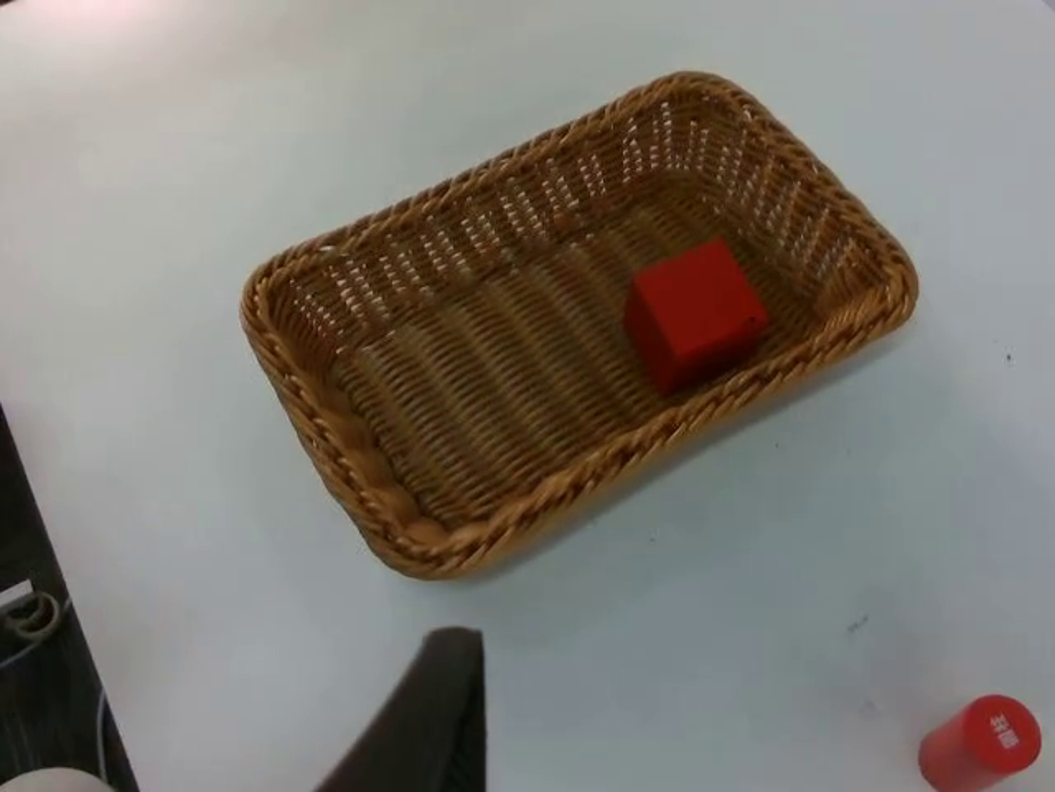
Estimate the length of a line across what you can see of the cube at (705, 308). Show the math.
Actual size ≈ 6.9 cm
Opposite edges: (633, 348), (750, 284)
Size in the image = √((750 - 633)² + (348 - 284)²) = 133 px
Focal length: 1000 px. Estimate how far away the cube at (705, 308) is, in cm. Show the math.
Distance = focal length × actual size / size in the image = 1000 × 6.9 / 133 = 51.9 cm
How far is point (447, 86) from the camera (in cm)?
65.7
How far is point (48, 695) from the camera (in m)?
0.468
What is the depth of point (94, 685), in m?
0.469
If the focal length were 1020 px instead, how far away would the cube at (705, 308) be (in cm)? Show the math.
Distance = focal length × actual size / size in the image = 1020 × 6.9 / 133 = 52.9 cm
